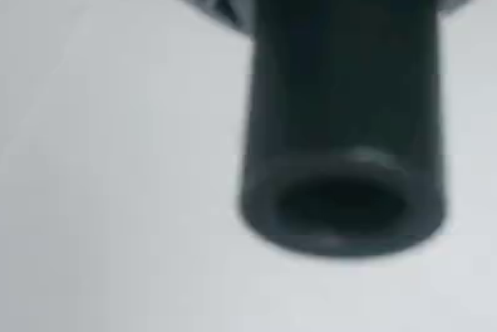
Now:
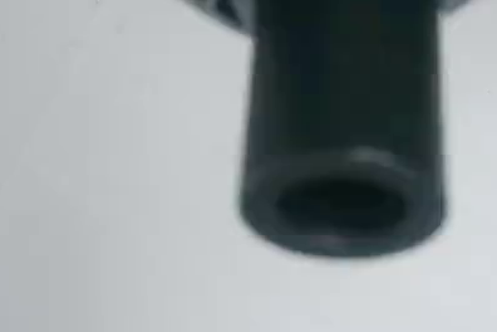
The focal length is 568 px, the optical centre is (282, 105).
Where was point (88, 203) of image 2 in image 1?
[81, 209]
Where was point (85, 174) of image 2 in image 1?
[79, 180]
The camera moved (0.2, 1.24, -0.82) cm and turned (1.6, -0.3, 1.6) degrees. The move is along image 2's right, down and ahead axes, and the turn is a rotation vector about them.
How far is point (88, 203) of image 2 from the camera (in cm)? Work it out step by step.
Match in image 1: (81, 209)
Lens distortion: small
With the camera's turn undone = (81, 209) rotated by (-1.6, 0.3, -1.6) degrees = (86, 231)
Parallax in y = 231 − 203 = 28 px
Pixels from centre = 231 − 105 = 126 px
Depth = (focal length × move down − pixels from centre × move ahead) ÷ parallax = (568 × 1.24 − 126 × (-0.82)) ÷ 28 = (704.32 − (-103.32)) ÷ 28 = 807.64 ÷ 28 = 28.8 cm
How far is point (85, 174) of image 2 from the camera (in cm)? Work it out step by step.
Match in image 1: (79, 180)
Lens distortion: small
With the camera's turn undone = (79, 180) rotated by (-1.6, 0.3, -1.6) degrees = (84, 202)
Parallax in y = 202 − 174 = 28 px
Pixels from centre = 202 − 105 = 97 px
Depth = (focal length × move down − pixels from centre × move ahead) ÷ parallax = (568 × 1.24 − 97 × (-0.82)) ÷ 28 = (704.32 − (-79.54)) ÷ 28 = 783.86 ÷ 28 = 28.0 cm
